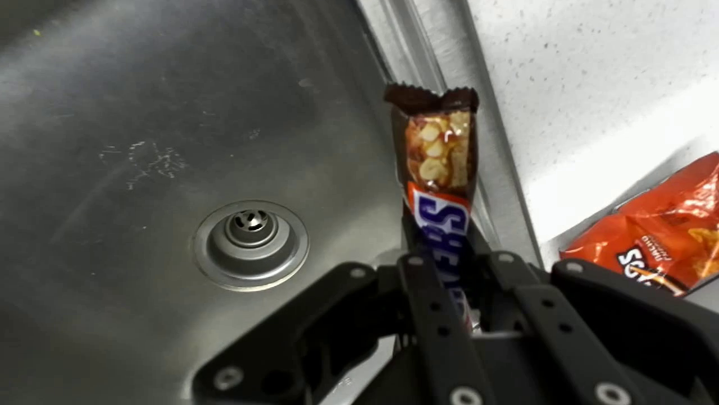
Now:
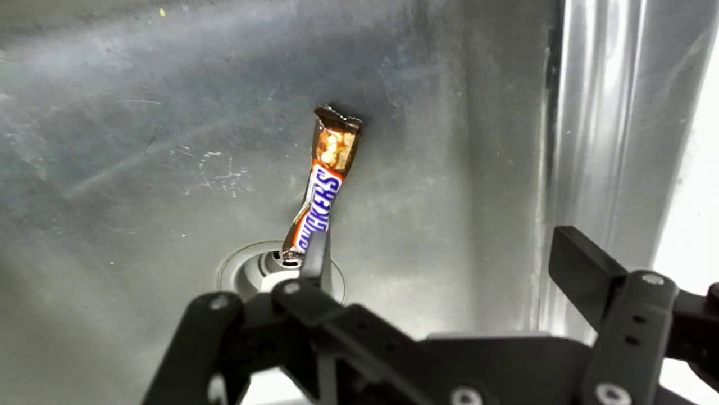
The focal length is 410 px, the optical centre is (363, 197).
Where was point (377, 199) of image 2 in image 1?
[296, 136]
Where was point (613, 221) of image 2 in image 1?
[444, 67]
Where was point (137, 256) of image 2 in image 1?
[112, 260]
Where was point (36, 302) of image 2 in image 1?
[42, 332]
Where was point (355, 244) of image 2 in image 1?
[295, 184]
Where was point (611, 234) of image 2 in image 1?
[449, 78]
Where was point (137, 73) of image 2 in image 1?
[39, 94]
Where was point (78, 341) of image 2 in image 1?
[95, 354]
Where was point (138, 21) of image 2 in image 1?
[19, 47]
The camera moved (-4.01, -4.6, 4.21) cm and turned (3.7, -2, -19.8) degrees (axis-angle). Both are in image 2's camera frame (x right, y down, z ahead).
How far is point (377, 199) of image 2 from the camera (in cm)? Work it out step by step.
Same point in image 1: (296, 136)
Lens distortion: small
Corrected for the turn = (296, 136) rotated by (-3.7, 2, 19.8) degrees = (331, 146)
Shift in y = 146 - 199 = -53 px
Pixels from centre = 146 - 197 = -51 px
Depth = (focal length · move down - pixels from centre · move ahead) / shift = (410 · (-4.6) - (-51) · 4.21) / (-53) = (-1886 - (-214.71)) / (-53) = -1671.29 / (-53) = 31.5 cm
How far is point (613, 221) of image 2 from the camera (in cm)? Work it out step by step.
Same point in image 1: (444, 67)
Lens distortion: small
Corrected for the turn = (444, 67) rotated by (-3.7, 2, 19.8) degrees = (492, 131)
Shift in x = 492 - 613 = -121 px
Pixels from centre = 492 - 363 = 129 px
Depth = (focal length · move right - pixels from centre · move ahead) / shift = (410 · (-4.01) - 129 · 4.21) / (-121) = (-1644.1 - 543.09) / (-121) = -2187.19 / (-121) = 18.1 cm
